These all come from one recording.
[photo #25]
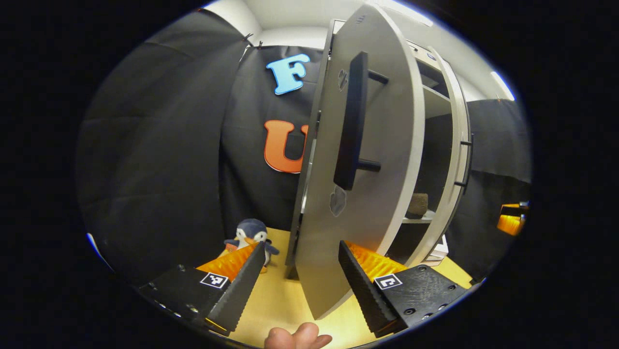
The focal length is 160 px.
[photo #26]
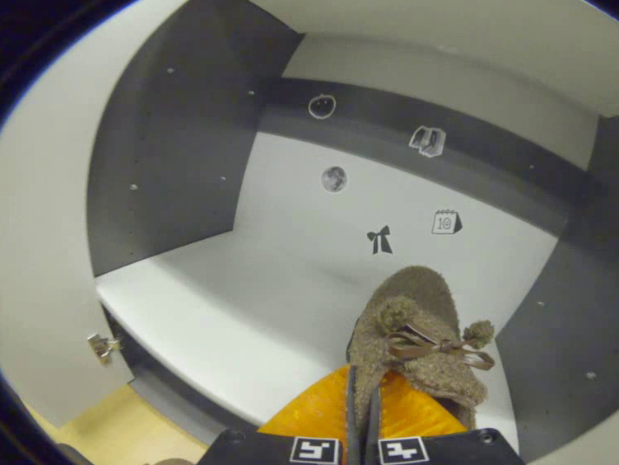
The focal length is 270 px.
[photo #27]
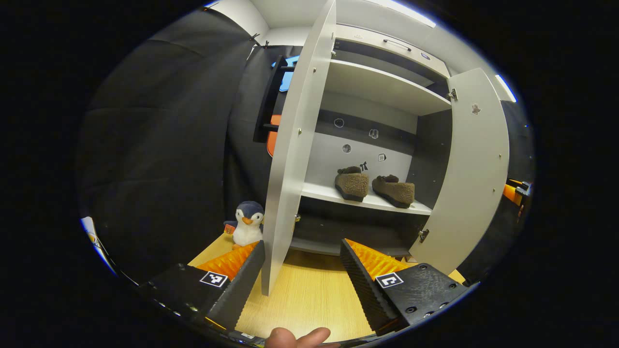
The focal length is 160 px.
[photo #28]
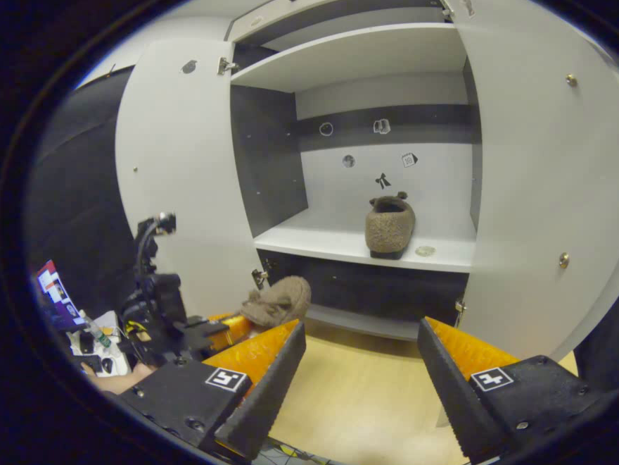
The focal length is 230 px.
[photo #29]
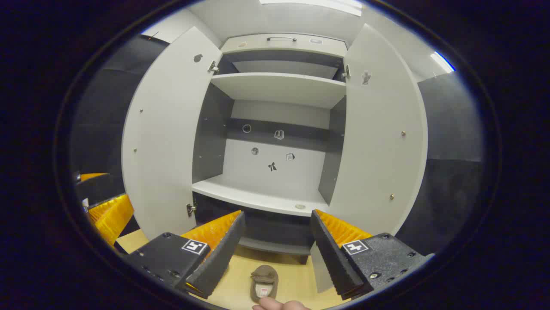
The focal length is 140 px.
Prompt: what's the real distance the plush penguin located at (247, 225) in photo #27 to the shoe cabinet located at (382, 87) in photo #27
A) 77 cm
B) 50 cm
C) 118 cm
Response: A)

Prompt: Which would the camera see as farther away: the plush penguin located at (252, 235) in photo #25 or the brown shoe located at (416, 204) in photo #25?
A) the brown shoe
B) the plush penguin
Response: B)

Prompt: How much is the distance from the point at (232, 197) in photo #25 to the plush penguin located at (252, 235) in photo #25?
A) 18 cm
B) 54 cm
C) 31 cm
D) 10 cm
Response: B)

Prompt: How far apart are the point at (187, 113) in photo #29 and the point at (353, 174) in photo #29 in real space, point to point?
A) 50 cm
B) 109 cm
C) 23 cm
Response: A)

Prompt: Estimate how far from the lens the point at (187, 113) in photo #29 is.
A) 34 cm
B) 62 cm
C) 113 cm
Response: A)

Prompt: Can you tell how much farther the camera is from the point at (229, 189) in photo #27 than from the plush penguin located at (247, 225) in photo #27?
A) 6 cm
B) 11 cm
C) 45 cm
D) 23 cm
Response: C)

